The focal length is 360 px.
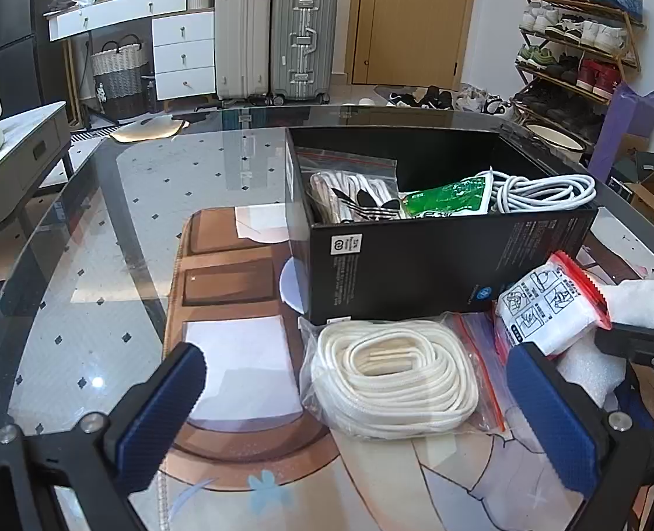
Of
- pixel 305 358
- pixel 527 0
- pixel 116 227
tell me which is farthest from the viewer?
pixel 527 0

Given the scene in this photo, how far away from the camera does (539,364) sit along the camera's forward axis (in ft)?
0.288

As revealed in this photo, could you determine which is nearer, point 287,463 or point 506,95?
point 287,463

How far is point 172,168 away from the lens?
13.96 inches

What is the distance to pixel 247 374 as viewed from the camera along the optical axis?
0.569 ft

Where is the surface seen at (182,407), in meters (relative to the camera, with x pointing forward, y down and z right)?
(0.092, 0.041, -0.042)

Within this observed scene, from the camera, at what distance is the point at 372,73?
7.555ft

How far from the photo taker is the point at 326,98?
1.920m

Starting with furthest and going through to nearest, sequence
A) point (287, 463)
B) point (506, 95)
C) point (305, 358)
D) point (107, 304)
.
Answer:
point (506, 95) → point (107, 304) → point (305, 358) → point (287, 463)

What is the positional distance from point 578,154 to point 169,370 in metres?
1.295

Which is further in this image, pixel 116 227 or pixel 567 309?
pixel 116 227

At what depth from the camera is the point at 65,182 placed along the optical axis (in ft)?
3.829

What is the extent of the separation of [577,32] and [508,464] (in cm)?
179.2

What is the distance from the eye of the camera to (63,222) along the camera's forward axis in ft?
0.889

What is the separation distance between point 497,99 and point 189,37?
182.3cm

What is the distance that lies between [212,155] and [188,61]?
1694mm

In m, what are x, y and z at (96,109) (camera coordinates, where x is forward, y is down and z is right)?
(1.743, -0.930, -1.467)

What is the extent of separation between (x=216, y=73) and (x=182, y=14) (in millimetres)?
405

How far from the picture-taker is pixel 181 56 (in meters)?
1.583

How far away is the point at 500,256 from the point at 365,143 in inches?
4.92

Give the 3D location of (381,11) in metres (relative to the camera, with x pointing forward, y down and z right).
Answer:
(1.987, -1.731, 0.339)

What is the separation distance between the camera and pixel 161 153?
0.388 metres
